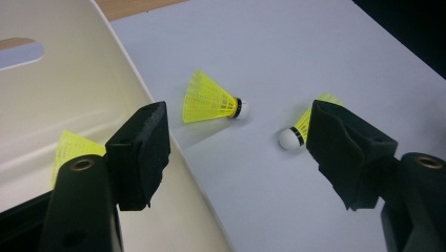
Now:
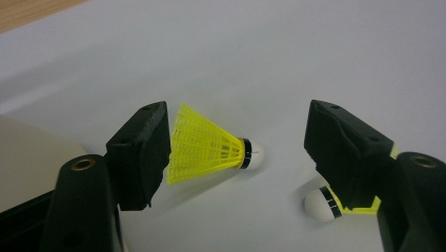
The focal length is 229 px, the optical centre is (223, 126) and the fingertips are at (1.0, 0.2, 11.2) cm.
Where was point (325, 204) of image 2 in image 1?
[293, 134]
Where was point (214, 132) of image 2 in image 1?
[217, 91]
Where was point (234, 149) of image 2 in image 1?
[229, 104]
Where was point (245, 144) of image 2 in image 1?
[237, 101]
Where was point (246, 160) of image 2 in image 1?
[238, 110]
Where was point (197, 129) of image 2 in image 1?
[206, 88]
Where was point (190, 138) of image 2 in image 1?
[201, 93]
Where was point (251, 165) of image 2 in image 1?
[241, 115]
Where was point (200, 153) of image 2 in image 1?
[207, 104]
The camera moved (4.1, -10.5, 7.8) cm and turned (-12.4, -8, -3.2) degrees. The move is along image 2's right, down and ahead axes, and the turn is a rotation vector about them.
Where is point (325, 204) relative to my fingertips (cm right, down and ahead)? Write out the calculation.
Same point in image 1: (293, 134)
Lens distortion: small
Corrected for the turn = (293, 134) rotated by (12.4, 8, 3.2) degrees = (332, 88)
Disparity in y = 88 - 204 = -116 px
Pixels from centre = 88 - 126 = -38 px
Depth = (focal length × move down - pixels from centre × move ahead) / disparity = (229 × (-10.5) - (-38) × 7.8) / (-116) = (-2404.5 - (-296.4)) / (-116) = -2108.1 / (-116) = 18.2 cm
Right of the camera = (x - centre x) × depth / focal length = (325 - 223) × 18.2 / 229 = 8.1 cm
Down from the camera = (y - centre y) × depth / focal length = (204 - 126) × 18.2 / 229 = 6.2 cm
Offset = (right, down, depth) - fingertips = (8.1, 6.2, 18.2) - (1.0, 0.2, 11.2) = (7.1, 6.0, 7.0) cm
Between the fingers? no
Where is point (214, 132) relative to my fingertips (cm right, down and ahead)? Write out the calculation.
Same point in image 1: (217, 91)
Lens distortion: small
Corrected for the turn = (217, 91) rotated by (12.4, 8, 3.2) degrees = (253, 38)
Disparity in y = 38 - 132 = -94 px
Pixels from centre = 38 - 126 = -88 px
Depth = (focal length × move down - pixels from centre × move ahead) / disparity = (229 × (-10.5) - (-88) × 7.8) / (-94) = (-2404.5 - (-686.4)) / (-94) = -1718.1 / (-94) = 18.3 cm
Right of the camera = (x - centre x) × depth / focal length = (214 - 223) × 18.3 / 229 = -0.7 cm
Down from the camera = (y - centre y) × depth / focal length = (132 - 126) × 18.3 / 229 = 0.5 cm
Offset = (right, down, depth) - fingertips = (-0.7, 0.5, 18.3) - (1.0, 0.2, 11.2) = (-1.7, 0.3, 7.1) cm
Between the fingers? no
